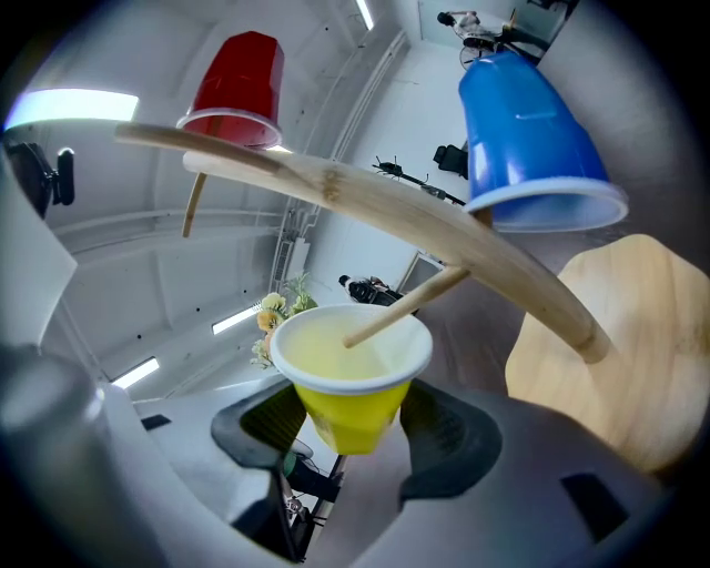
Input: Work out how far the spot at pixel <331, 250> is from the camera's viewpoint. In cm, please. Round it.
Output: about 360 cm
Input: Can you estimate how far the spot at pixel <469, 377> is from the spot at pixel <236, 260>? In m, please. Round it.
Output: about 3.38 m
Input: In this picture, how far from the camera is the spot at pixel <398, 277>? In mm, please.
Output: about 3233 mm
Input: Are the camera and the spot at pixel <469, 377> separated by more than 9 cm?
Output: yes
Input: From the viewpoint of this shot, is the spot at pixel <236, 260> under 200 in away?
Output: yes
